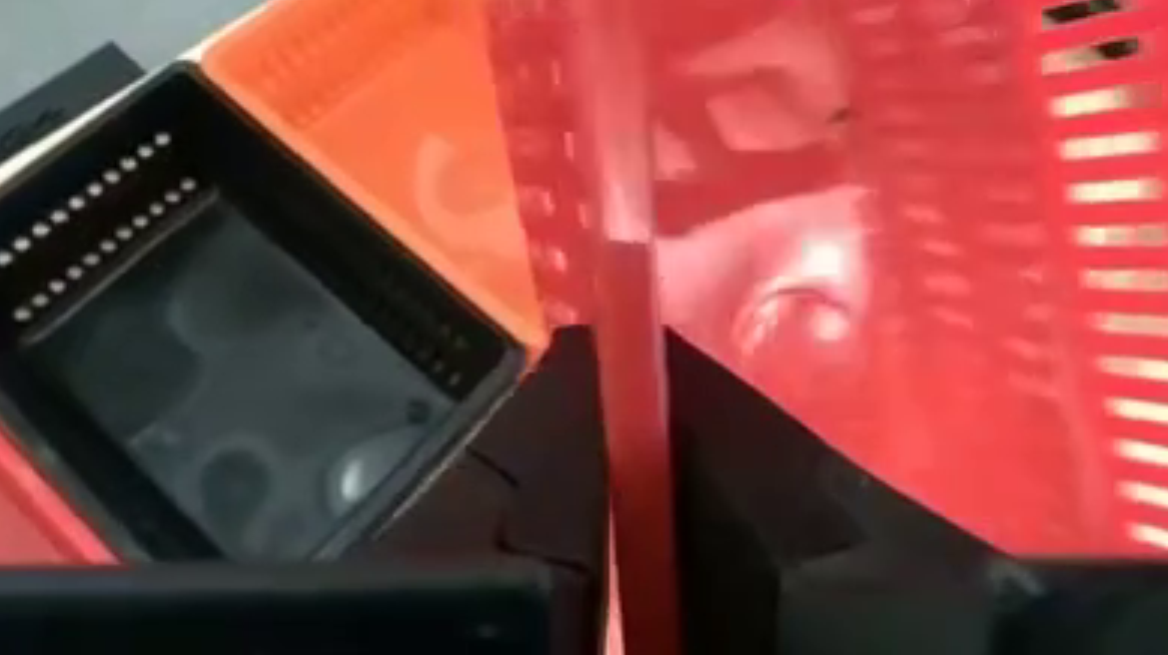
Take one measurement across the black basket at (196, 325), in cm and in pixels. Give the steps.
Physical size ≈ 11.1 cm
Edge pixels: (53, 475), (350, 204)
Size in pixels = sqrt((350 - 53)^2 + (475 - 204)^2) = 402 px
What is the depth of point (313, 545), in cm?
30.2
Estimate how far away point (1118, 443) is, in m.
0.18
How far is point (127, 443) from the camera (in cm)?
31.6
